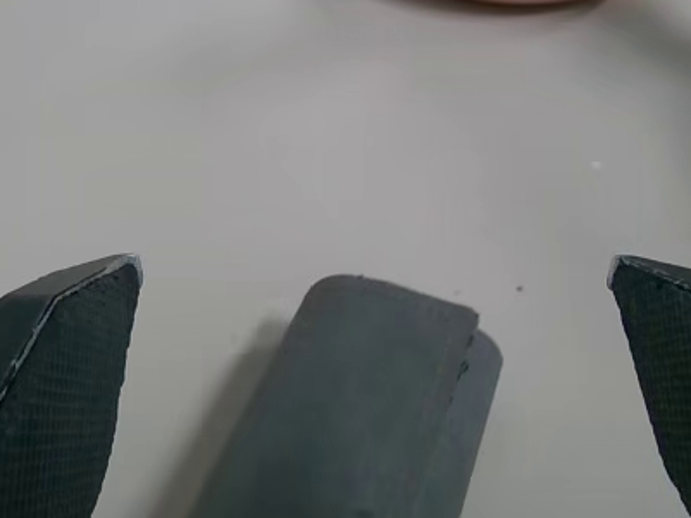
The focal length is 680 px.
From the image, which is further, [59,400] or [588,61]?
[588,61]

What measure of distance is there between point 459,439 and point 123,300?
109 millimetres

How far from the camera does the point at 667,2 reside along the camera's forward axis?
1.263 ft

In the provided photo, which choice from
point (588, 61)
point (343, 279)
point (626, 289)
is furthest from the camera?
point (588, 61)

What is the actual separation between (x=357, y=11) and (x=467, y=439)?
258mm

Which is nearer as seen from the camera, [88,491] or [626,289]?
[88,491]

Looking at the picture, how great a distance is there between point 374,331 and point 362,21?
222 mm

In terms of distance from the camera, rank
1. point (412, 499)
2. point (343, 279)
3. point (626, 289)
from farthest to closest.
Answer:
point (343, 279)
point (412, 499)
point (626, 289)

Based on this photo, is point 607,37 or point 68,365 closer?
point 68,365

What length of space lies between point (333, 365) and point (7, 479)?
4.77 inches

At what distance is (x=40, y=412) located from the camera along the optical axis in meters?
0.069

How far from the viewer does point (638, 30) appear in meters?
0.365

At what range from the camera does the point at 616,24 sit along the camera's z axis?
368 mm

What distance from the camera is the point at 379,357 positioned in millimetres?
181

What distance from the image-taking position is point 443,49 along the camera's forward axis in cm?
34.1

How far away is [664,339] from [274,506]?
3.80 inches

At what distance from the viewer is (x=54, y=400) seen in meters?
0.072

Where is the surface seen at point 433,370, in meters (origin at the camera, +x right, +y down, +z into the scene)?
(0.023, 0.029, 0.180)

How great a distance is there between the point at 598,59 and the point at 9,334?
0.338 meters

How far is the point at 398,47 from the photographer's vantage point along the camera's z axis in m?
0.340

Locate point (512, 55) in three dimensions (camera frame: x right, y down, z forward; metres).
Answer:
(0.084, -0.103, 0.342)

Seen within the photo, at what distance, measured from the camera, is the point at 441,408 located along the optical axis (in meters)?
0.176

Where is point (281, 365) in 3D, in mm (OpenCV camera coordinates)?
(-18, 29, 186)
